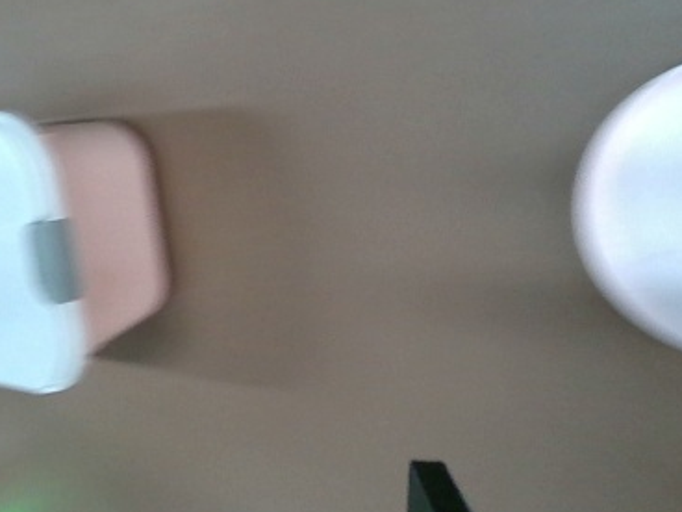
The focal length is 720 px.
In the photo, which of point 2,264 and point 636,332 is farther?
point 2,264

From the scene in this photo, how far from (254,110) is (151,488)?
1.456 feet

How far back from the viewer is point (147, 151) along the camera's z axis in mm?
658

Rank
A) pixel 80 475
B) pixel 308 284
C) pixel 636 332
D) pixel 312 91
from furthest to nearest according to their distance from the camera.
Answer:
pixel 80 475 → pixel 308 284 → pixel 312 91 → pixel 636 332

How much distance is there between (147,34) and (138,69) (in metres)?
0.03

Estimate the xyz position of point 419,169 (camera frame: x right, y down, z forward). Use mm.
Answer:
(57, -64, 539)

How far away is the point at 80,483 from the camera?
2.773 feet

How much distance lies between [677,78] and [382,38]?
195mm

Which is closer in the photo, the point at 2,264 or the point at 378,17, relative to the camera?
the point at 378,17

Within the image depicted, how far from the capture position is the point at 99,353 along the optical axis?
0.77 meters

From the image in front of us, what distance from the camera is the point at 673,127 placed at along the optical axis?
0.45m

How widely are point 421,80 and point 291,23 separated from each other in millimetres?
117

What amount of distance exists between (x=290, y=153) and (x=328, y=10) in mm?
118

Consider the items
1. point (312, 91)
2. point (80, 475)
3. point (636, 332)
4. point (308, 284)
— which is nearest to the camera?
point (636, 332)

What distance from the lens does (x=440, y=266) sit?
552 mm

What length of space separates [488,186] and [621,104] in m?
0.10

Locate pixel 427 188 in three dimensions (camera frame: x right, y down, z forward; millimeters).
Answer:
(62, -51, 540)

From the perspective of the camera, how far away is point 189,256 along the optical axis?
0.67m

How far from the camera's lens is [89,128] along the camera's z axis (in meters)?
0.61

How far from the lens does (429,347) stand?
57.4cm

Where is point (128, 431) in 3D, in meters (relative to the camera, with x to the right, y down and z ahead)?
(-0.233, 0.192, 0.775)

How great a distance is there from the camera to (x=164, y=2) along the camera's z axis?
1.993ft

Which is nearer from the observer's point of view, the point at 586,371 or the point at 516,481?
the point at 586,371
